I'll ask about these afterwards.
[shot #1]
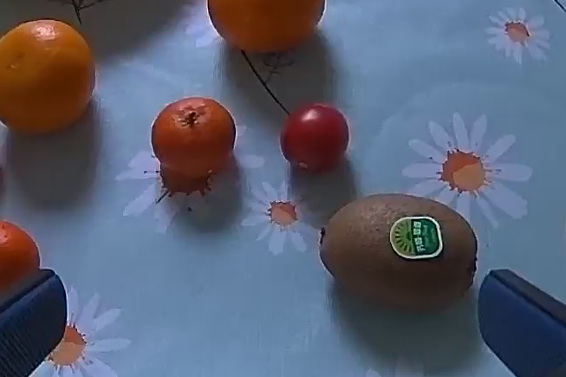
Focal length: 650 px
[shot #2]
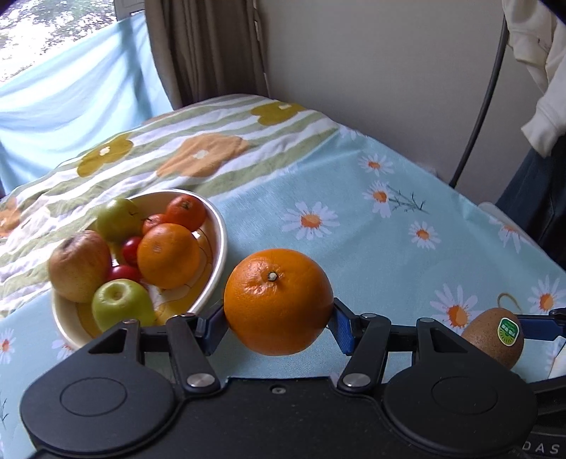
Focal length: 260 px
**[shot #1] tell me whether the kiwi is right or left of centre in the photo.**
right

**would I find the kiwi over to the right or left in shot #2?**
right

